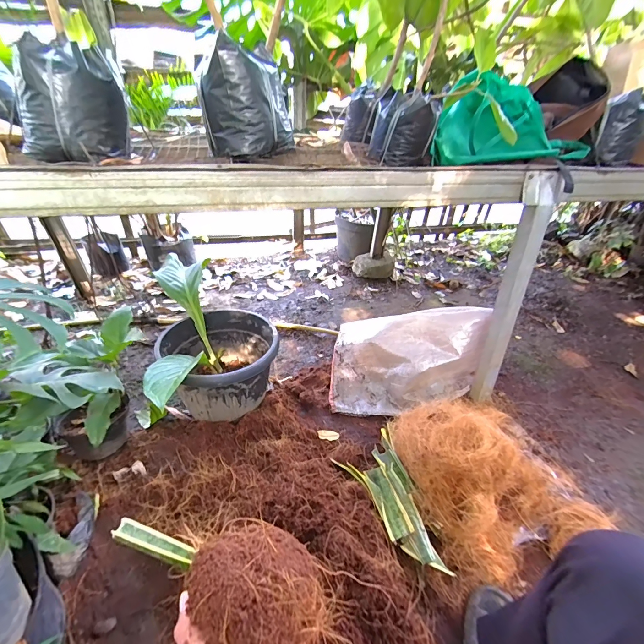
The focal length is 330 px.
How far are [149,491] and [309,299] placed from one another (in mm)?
1072

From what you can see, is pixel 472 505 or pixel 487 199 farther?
pixel 487 199

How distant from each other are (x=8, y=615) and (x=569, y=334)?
74.45 inches

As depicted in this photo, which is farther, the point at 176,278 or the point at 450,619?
the point at 176,278

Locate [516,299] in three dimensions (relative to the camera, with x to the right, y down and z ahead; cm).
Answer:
(53.9, -6.1, 92.3)

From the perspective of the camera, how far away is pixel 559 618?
0.314 m

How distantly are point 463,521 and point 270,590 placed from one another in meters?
0.567

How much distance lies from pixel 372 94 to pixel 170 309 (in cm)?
116.2

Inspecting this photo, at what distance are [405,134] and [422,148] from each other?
5.9 cm

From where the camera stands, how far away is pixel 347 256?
81.15 inches

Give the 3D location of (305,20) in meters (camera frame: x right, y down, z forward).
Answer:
(-0.063, -1.130, 1.251)

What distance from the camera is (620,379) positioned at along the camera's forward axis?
125.4 centimetres

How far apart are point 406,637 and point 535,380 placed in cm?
98.0

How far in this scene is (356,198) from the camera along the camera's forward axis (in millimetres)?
713

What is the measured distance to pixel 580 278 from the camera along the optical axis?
79.49 inches

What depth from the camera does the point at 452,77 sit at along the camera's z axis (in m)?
1.631

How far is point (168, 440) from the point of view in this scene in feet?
3.024

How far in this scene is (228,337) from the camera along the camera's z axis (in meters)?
1.114

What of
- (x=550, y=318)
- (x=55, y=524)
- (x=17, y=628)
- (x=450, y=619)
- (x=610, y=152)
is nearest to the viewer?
(x=17, y=628)

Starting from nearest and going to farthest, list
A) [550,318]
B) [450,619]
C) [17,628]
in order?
[17,628], [450,619], [550,318]

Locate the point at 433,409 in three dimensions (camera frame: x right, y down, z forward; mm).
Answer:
(292, 230, 878)

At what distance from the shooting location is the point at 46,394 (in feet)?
2.067

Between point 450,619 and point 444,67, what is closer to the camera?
point 450,619
